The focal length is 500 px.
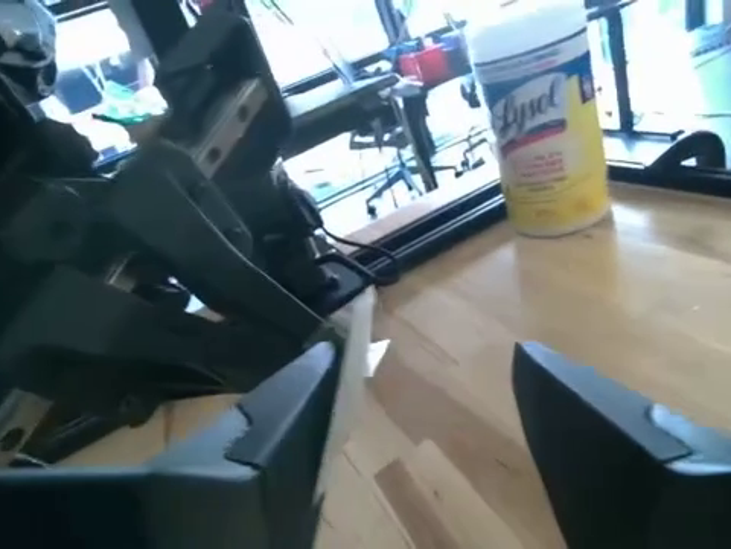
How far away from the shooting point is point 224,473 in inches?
2.11

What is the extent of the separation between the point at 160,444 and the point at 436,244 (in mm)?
332

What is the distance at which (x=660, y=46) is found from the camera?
12.099 feet

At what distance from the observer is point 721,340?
0.302 metres

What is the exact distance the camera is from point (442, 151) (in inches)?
132.30

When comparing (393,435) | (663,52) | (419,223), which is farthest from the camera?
(663,52)

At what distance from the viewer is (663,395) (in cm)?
28.4

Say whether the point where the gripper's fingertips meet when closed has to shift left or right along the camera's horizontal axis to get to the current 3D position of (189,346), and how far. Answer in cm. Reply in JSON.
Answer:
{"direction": "left", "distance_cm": 6.1}

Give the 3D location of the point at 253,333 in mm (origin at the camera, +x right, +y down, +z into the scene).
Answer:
(-29, 16, 132)

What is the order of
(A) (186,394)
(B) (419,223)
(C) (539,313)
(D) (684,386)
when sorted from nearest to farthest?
(A) (186,394) < (D) (684,386) < (C) (539,313) < (B) (419,223)

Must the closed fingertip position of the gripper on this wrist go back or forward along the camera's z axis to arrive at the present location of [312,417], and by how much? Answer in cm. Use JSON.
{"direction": "back", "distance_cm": 2.9}

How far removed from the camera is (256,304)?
0.433 ft

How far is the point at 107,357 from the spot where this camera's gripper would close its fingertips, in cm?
8.2

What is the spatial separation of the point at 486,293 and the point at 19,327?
37.7 centimetres

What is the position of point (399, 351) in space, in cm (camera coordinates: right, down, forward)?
(3.0, 6.5, 41.9)

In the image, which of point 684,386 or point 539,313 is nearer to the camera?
point 684,386

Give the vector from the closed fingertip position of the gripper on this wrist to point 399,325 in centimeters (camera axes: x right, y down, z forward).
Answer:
(1.7, 2.8, 34.3)

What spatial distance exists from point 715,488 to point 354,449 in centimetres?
30.8

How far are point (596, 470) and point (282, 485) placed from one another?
46 mm

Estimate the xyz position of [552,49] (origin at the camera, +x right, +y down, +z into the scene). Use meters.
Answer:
(0.158, -0.190, 0.410)

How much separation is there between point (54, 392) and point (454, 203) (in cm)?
52.5

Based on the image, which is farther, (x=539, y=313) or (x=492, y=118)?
(x=492, y=118)

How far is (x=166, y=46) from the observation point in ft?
1.320

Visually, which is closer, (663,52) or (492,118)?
(492,118)

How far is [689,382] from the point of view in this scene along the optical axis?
0.286m

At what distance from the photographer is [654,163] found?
503 mm
